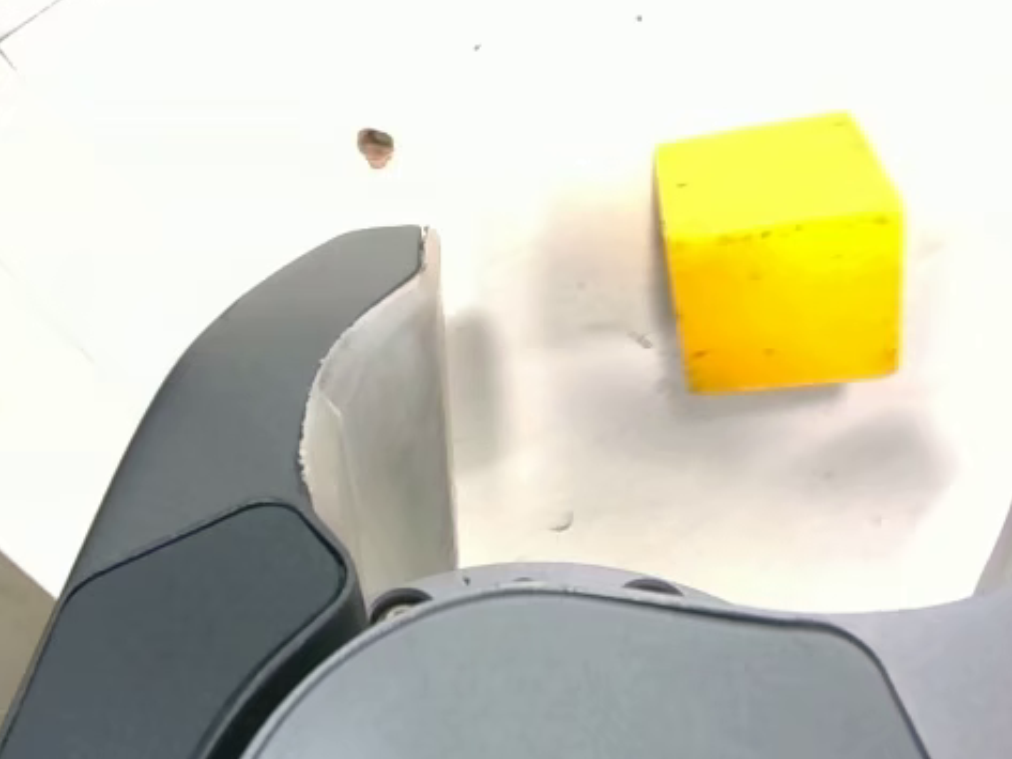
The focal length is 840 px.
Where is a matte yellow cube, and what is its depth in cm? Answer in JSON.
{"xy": [784, 257], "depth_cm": 15.6}
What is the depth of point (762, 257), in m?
0.157
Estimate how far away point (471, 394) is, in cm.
24.2
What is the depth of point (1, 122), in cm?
21.2
